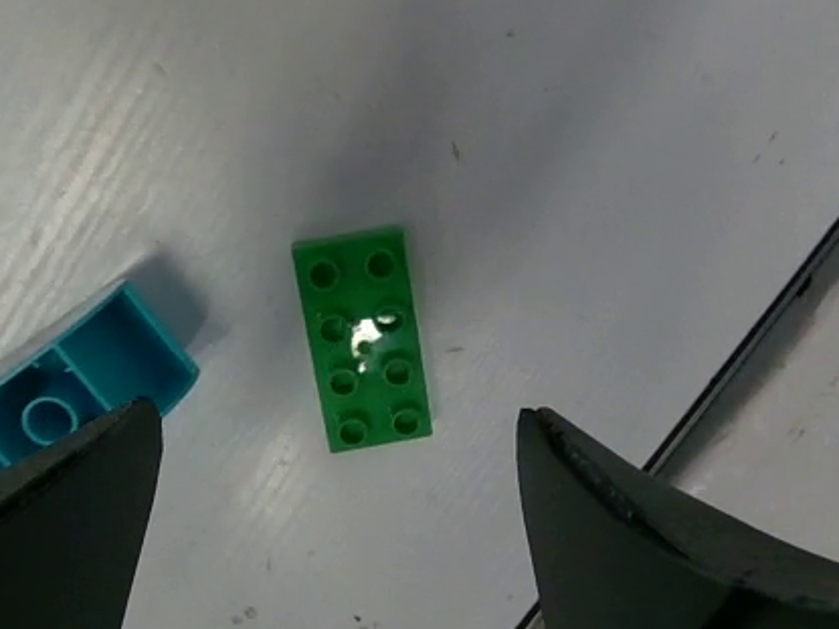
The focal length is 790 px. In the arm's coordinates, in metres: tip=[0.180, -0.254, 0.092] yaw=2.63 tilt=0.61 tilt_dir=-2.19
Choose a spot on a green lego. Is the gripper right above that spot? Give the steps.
Green lego: pixel (354, 278)
Where the gripper would land: (329, 312)
Gap right in the picture: about 0.008 m
Gap up in the picture: about 0.009 m
Picture right, in the arm's axes = (cos(yaw), sin(yaw)) = (cos(2.63), sin(2.63)) = (-0.872, 0.490)
Picture up, in the arm's axes = (-sin(yaw), cos(yaw)) = (-0.490, -0.872)
Move = gap right * picture right + gap up * picture up = 0.008 * (-0.872, 0.490) + 0.009 * (-0.490, -0.872) = (-0.011, -0.004) m
Goal = tip + move = (0.180, -0.254) + (-0.011, -0.004) = (0.169, -0.258) m
Length of the move = sqrt((-0.011)^2 + (-0.004)^2) = 0.012 m
Lined up (within 0.02 m)? 0.012 < 0.02, so yes
